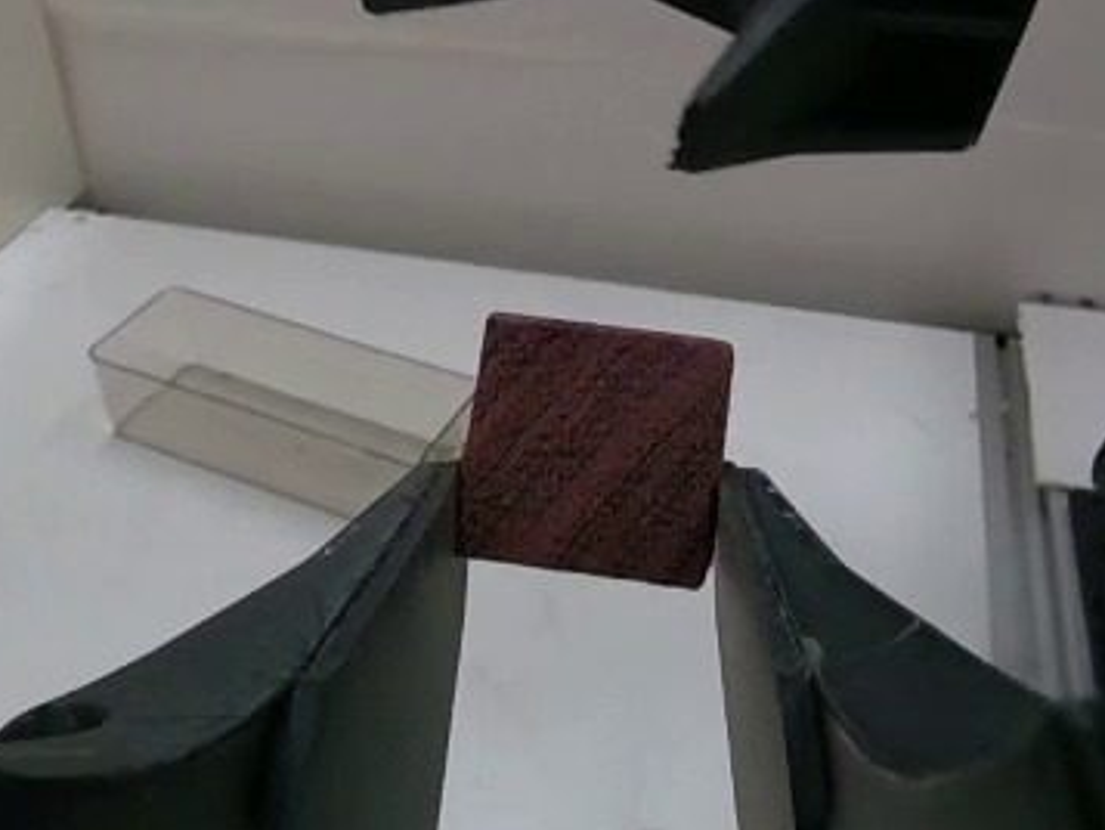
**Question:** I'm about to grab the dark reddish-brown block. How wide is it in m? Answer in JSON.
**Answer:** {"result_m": 0.030}

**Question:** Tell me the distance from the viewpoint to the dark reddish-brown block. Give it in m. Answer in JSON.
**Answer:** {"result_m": 0.143}

